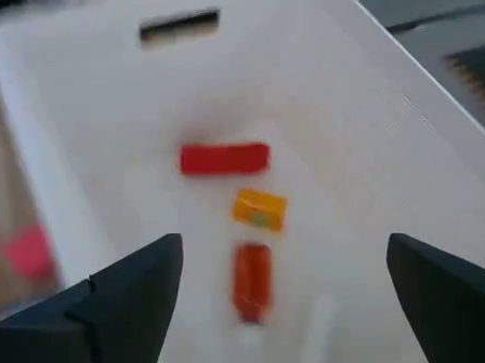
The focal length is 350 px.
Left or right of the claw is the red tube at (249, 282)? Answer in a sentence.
For alignment with the red tube at (249, 282), the direction of travel is left.

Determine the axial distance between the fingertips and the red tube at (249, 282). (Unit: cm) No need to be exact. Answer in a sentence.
Counting only the direction the gripper points, the red tube at (249, 282) is ahead of the jaw tips by 22 cm.

